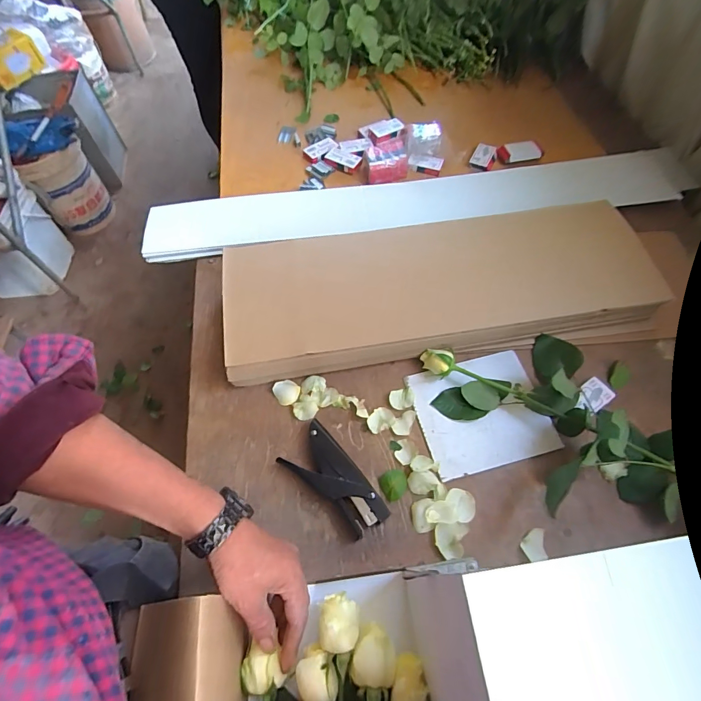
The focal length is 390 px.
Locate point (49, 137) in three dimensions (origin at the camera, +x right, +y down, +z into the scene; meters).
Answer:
(-1.054, -0.747, 1.383)

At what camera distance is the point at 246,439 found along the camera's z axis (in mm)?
538

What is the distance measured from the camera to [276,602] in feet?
1.301

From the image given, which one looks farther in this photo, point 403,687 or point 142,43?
point 142,43

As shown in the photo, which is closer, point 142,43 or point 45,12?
point 45,12

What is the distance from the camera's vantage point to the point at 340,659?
1.229 ft

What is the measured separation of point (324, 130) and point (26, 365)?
0.745 meters

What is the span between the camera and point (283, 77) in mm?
956

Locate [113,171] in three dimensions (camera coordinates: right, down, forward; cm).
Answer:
(-103.8, -78.2, 172.8)

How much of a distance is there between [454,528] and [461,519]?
14mm

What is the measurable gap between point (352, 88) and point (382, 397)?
2.605ft

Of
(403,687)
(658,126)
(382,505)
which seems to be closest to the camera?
(403,687)

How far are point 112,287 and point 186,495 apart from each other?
1503 mm

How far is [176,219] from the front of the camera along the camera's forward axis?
750 mm

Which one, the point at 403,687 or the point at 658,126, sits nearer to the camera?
the point at 403,687

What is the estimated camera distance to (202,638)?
0.297m

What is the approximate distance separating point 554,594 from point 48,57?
2.408m

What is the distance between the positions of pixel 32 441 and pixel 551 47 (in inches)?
49.75

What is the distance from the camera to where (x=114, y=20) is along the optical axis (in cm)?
196.4

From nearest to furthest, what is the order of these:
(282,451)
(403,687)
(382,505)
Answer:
1. (403,687)
2. (382,505)
3. (282,451)

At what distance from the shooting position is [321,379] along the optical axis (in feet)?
1.877

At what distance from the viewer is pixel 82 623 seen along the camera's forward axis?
9.49 inches

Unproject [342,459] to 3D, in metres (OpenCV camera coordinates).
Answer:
(-0.010, 0.139, 0.501)
